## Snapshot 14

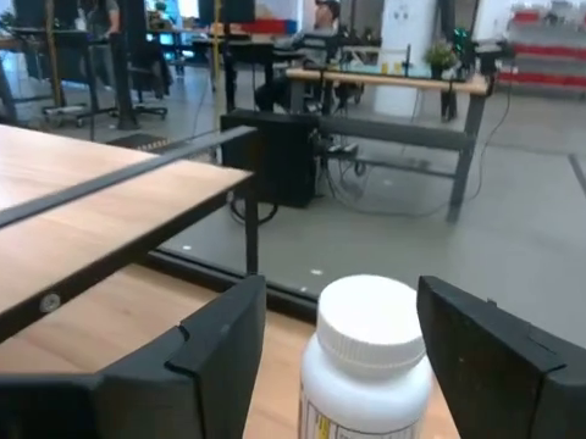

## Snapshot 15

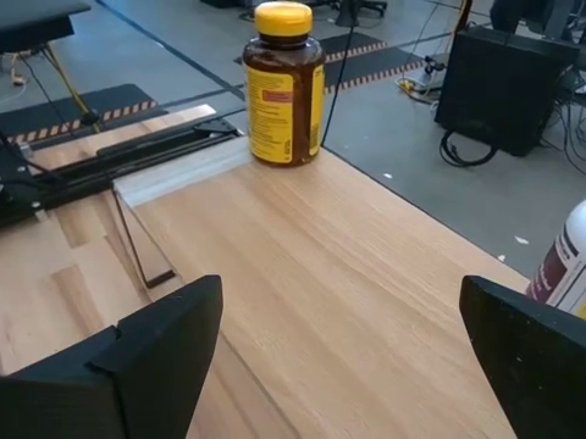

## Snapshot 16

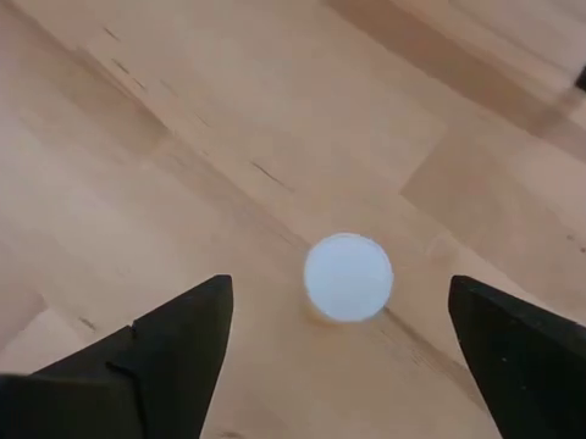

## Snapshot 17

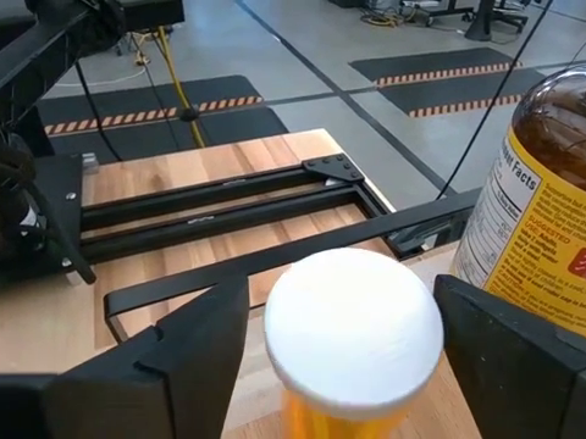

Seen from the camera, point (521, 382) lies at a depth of 7 centimeters.
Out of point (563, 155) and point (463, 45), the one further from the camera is point (463, 45).
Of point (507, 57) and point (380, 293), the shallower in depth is point (380, 293).
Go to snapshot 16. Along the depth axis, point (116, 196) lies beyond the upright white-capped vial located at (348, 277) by 8 centimeters.
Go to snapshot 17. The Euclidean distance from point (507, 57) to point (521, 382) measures 421 centimeters.
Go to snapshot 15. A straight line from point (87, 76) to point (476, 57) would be 290 centimeters long.
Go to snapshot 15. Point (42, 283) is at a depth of 47 centimeters.
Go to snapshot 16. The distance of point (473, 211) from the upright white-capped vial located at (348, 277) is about 10 centimeters.
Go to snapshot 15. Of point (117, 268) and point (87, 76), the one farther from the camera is point (87, 76).
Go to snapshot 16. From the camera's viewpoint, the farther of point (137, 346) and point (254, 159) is point (254, 159).
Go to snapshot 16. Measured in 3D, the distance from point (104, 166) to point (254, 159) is 7 centimeters.
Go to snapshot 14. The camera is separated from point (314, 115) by 277 centimeters.
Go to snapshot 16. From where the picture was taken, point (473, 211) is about 18 centimeters away.
